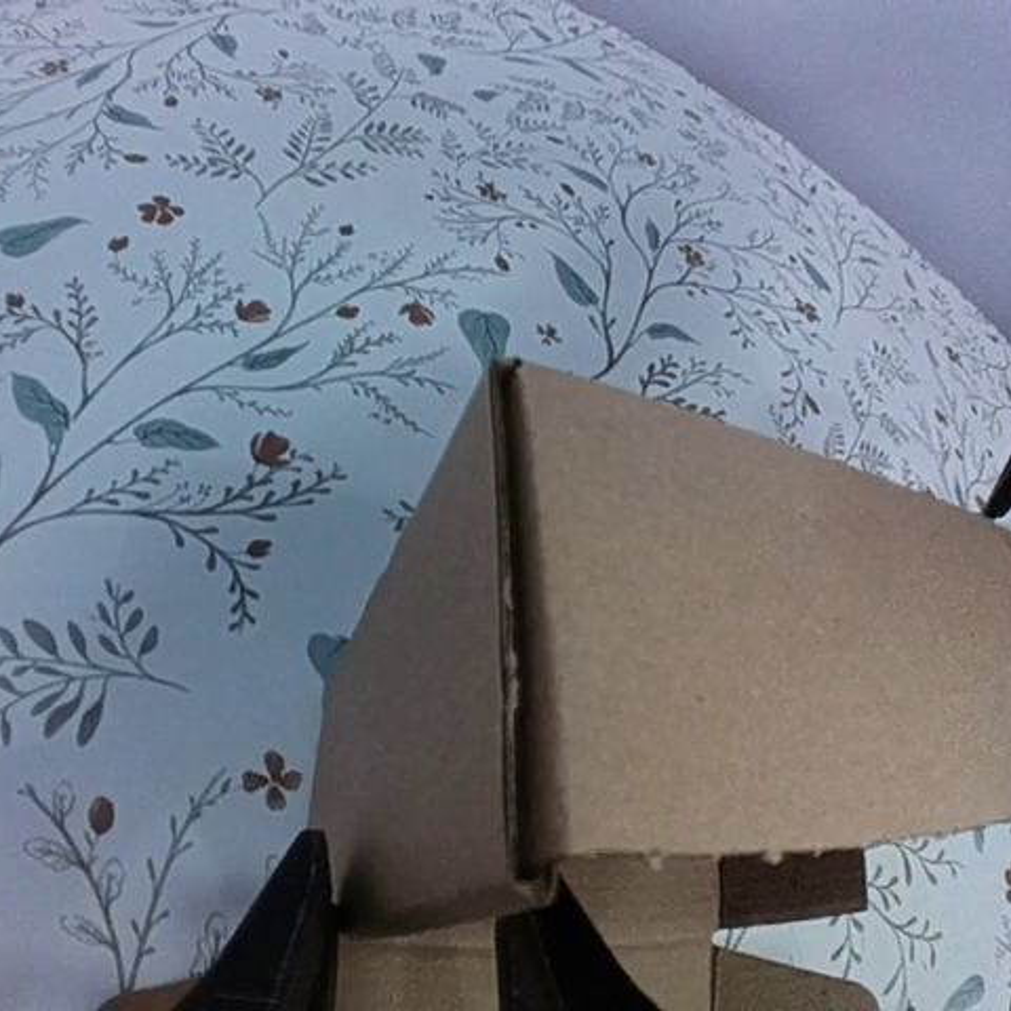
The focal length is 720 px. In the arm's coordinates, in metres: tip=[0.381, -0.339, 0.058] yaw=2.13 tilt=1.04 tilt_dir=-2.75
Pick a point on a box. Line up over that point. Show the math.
Box: pixel (666, 647)
Going straight down, the gripper lands at: (417, 865)
Gap right in the picture ~ 0.010 m
Gap up in the picture ~ 0.015 m
Picture right, in the arm's axes = (cos(yaw), sin(yaw)) = (cos(2.13), sin(2.13)) = (-0.531, 0.848)
Picture up, in the arm's axes = (-sin(yaw), cos(yaw)) = (-0.848, -0.531)
Move = gap right * picture right + gap up * picture up = 0.010 * (-0.531, 0.848) + 0.015 * (-0.848, -0.531) = (-0.018, 0.001) m
New position = tip + move = (0.381, -0.339) + (-0.018, 0.001) = (0.363, -0.338) m
Length of the move = sqrt((-0.018)**2 + 0.001**2) = 0.018 m
Lined up before moving (within 0.02 m)? 0.018 < 0.02, so yes
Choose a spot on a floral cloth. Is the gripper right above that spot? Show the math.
Floral cloth: pixel (137, 293)
Going straight down, the gripper lands at: (417, 865)
Gap right in the picture ~ -0.076 m
Gap up in the picture ~ 0.159 m
Picture right, in the arm's axes = (cos(yaw), sin(yaw)) = (cos(2.13), sin(2.13)) = (-0.531, 0.848)
Picture up, in the arm's axes = (-sin(yaw), cos(yaw)) = (-0.848, -0.531)
Move = gap right * picture right + gap up * picture up = -0.076 * (-0.531, 0.848) + 0.159 * (-0.848, -0.531) = (-0.094, -0.149) m
New position = tip + move = (0.381, -0.339) + (-0.094, -0.149) = (0.287, -0.488) m
Length of the move = sqrt((-0.094)**2 + (-0.149)**2) = 0.176 m
Lined up (within 0.02 m)? 0.176 >= 0.02, so no
